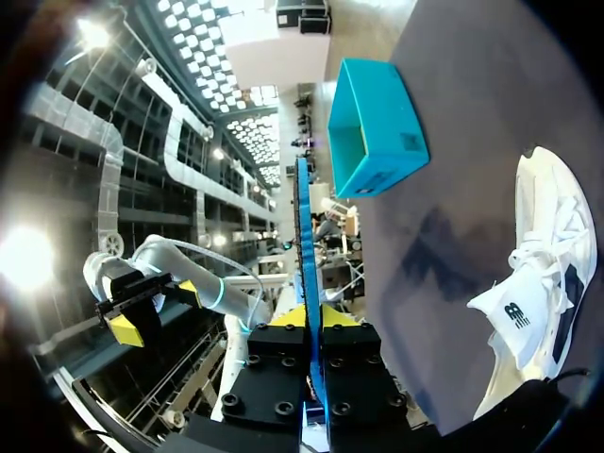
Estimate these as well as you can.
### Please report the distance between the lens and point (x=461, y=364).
I'd say 0.23 metres.

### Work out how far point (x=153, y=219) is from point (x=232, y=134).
Roughly 4.99 metres.

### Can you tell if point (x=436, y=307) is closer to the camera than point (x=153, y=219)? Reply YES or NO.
YES

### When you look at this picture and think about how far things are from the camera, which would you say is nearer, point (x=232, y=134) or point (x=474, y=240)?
That would be point (x=474, y=240).

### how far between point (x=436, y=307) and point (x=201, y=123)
Straight line: 8.04 metres.

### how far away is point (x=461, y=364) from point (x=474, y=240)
I'd say 0.24 metres.

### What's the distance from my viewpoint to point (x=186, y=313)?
I'd say 4.97 metres.

